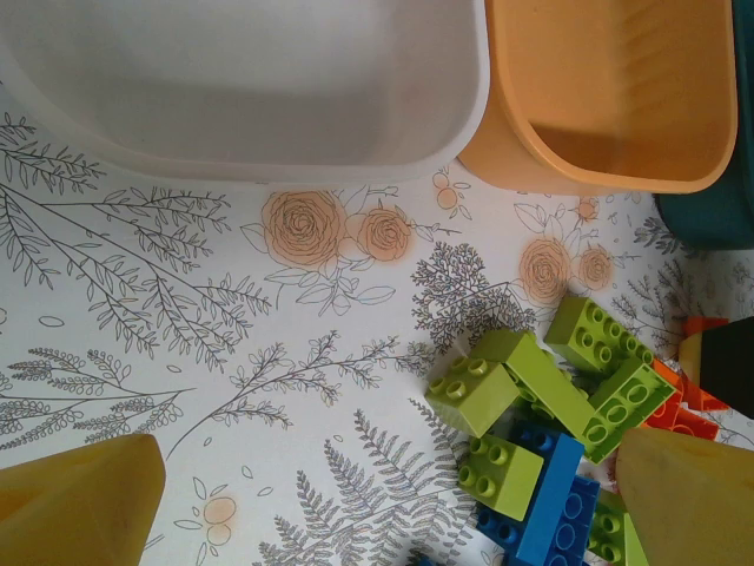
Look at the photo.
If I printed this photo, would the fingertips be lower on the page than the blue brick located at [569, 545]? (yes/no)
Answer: no
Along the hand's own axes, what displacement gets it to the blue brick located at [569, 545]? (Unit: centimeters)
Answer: right by 9.8 centimeters; down by 15.7 centimeters; forward by 8.7 centimeters
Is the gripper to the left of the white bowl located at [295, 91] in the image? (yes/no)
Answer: no
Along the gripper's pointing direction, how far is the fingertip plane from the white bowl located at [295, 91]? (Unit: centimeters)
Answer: approximately 16.1 centimeters
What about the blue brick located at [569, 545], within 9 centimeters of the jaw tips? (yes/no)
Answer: no
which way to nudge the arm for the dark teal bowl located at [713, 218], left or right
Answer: right
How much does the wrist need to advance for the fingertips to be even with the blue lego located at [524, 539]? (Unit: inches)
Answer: approximately 2.9 inches
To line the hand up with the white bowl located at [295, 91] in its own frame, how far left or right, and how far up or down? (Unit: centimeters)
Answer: left by 4.2 centimeters; up by 5.9 centimeters
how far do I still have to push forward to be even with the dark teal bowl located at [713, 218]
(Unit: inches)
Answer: approximately 8.0 inches
